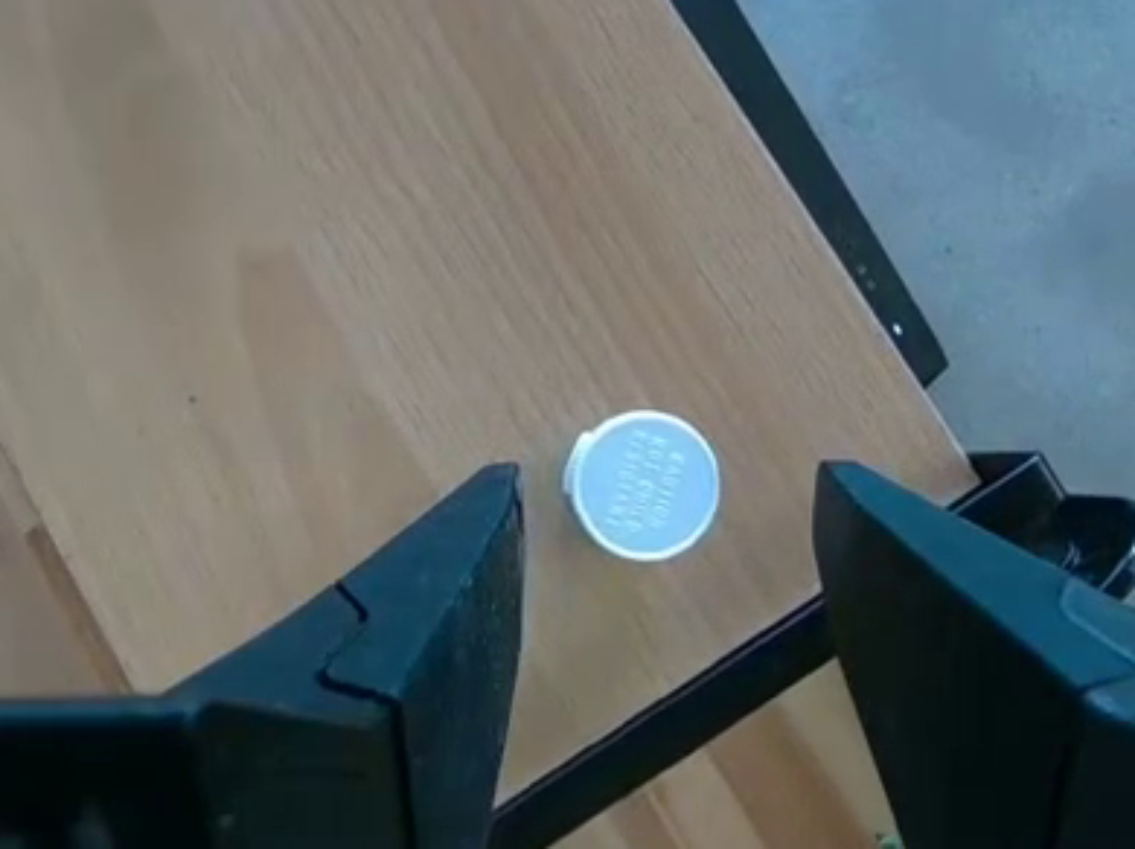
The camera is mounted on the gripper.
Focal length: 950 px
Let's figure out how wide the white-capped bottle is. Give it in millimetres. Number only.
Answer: 27
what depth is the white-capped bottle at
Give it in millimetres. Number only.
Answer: 165
